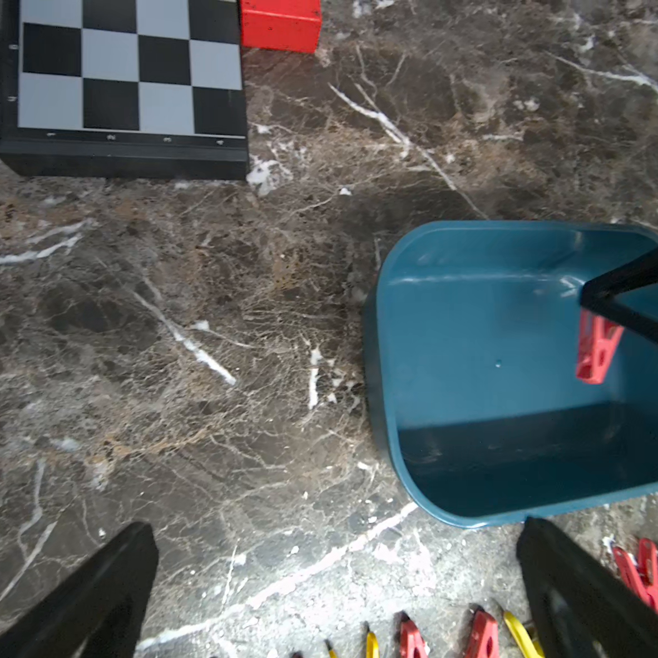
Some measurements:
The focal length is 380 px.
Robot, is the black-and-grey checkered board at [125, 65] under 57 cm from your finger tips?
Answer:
Yes.
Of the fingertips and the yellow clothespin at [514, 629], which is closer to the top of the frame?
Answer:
The fingertips.
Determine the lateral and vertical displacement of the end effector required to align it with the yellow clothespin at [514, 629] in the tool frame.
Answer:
12.3 cm right; 19.9 cm down.
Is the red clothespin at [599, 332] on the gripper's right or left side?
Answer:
Right.
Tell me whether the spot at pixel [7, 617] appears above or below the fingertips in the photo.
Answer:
Below.
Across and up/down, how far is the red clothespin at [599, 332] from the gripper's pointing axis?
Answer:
17.4 cm right; 2.6 cm down.
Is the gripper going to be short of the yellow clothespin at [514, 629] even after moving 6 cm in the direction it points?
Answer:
Yes.
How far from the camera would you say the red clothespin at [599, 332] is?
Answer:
24.3 cm.
